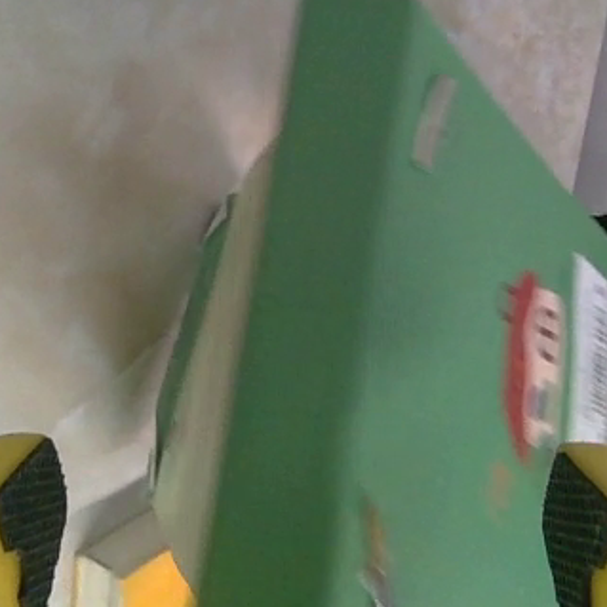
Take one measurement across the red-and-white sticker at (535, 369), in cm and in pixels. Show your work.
Actual size ≈ 3.2 cm
Edges: (533, 448), (538, 277)
Size in the image = √((538 - 533)² + (448 - 277)²) = 171 px
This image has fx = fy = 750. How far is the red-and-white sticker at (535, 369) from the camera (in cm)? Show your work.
Depth = focal length · actual size / size in the image = 750 · 3.2 / 171 = 14.0 cm
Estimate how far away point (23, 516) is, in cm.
8.3
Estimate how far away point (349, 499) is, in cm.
8.9
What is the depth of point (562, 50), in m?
0.524
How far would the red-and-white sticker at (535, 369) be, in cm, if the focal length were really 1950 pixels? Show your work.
Depth = focal length · actual size / size in the image = 1950 · 3.2 / 171 = 36.5 cm
